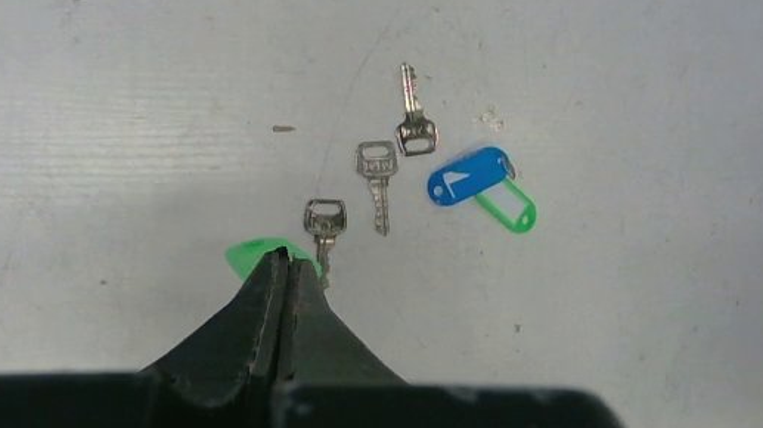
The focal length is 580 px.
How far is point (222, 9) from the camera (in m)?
0.31
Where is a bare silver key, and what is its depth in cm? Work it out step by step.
Location: (418, 129)
Edge pixels: (406, 63), (419, 154)
Size in pixels = √((419 - 406)² + (154 - 63)²) = 92 px
True size ≈ 5.2 cm
Depth = focal length · true size / size in pixels = 580 · 5.2 / 92 = 32.8 cm
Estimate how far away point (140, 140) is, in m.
0.30
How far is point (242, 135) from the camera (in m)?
0.31
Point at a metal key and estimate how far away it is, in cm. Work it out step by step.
Location: (375, 154)
Edge pixels: (377, 142), (377, 230)
Size in pixels = 230 - 142 = 88 px
True size ≈ 5.0 cm
Depth = focal length · true size / size in pixels = 580 · 5.0 / 88 = 33.0 cm
